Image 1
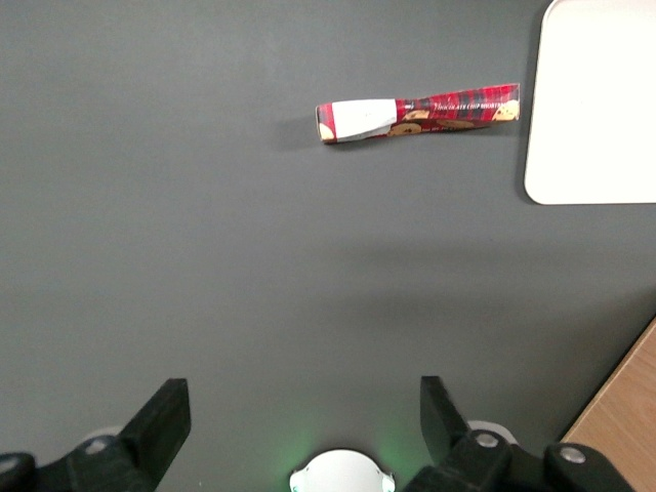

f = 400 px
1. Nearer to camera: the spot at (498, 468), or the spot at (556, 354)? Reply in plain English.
The spot at (498, 468), I think.
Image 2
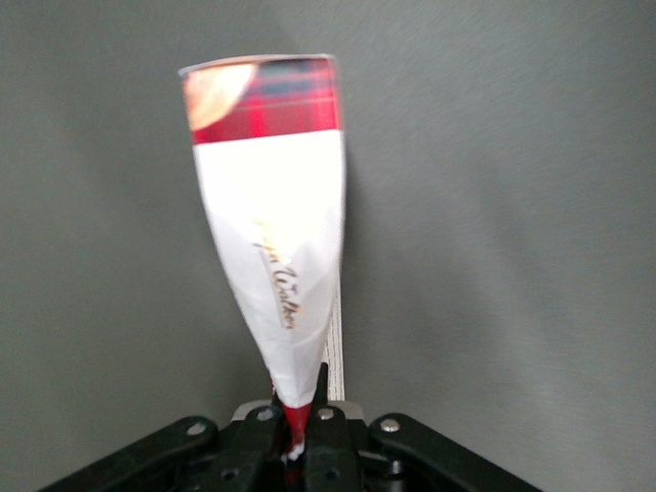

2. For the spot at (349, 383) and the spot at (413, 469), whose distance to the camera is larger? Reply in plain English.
The spot at (349, 383) is more distant.
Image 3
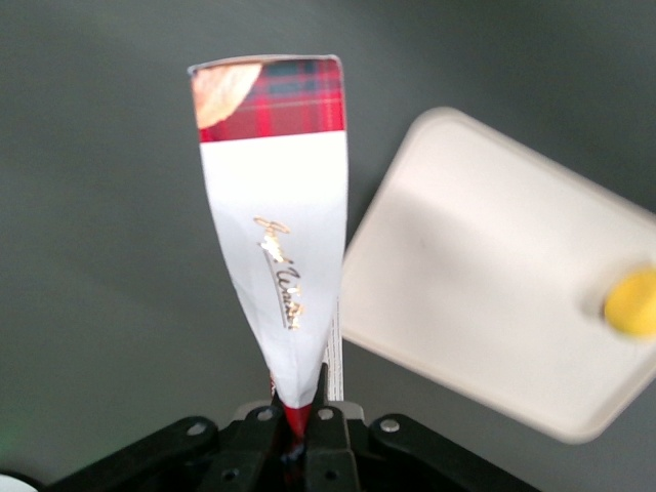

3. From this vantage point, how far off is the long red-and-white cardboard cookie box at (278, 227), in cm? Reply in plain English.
10.8 cm or so.
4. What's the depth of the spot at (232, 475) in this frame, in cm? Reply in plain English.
8.5 cm or so.
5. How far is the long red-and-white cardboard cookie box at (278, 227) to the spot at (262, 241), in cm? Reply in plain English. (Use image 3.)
Around 0.6 cm, point to point.
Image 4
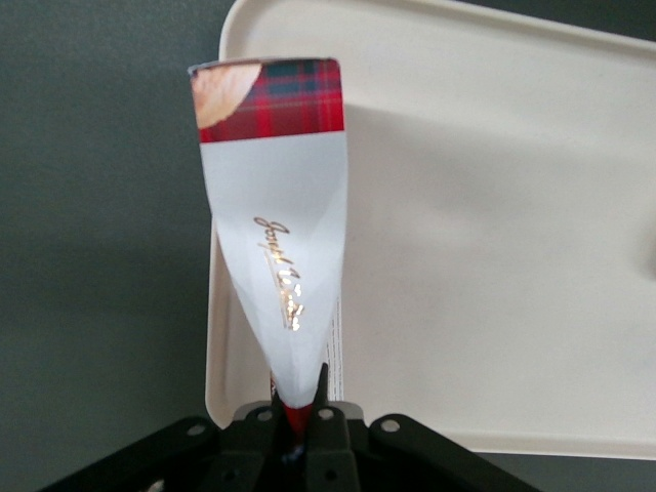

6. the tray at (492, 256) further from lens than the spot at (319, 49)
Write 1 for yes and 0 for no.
1
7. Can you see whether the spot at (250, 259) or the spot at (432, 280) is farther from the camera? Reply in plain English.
The spot at (432, 280) is the farther one.
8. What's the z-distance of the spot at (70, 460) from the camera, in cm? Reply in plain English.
That's 27.1 cm.
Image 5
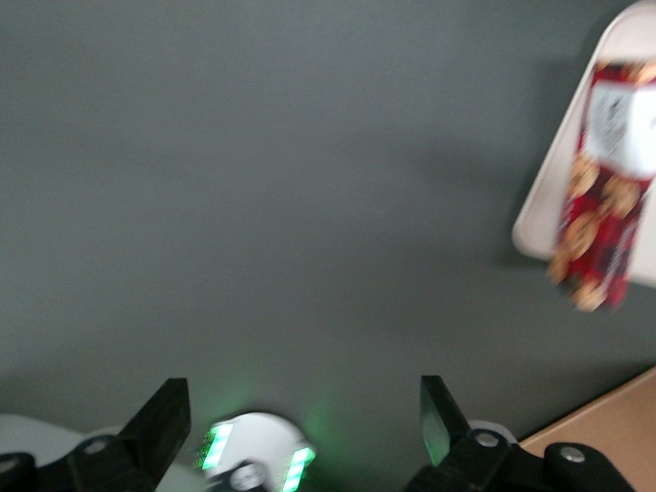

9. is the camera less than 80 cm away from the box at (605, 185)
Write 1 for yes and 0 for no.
1
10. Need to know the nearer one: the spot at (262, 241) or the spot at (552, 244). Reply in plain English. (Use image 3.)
The spot at (262, 241) is closer.
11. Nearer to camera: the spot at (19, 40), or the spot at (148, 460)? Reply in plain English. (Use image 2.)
Pretty sure it's the spot at (148, 460).
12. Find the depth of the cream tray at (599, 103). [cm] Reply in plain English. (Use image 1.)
Looks like 52.3 cm.
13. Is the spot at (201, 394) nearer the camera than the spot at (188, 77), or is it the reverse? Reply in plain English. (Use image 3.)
That's the spot at (188, 77).
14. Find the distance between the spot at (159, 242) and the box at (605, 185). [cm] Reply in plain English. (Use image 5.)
Approximately 55.5 cm.
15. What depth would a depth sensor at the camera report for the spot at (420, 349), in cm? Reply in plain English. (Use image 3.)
46.2 cm, roughly.
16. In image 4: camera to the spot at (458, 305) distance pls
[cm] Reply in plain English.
About 24.2 cm from the camera.
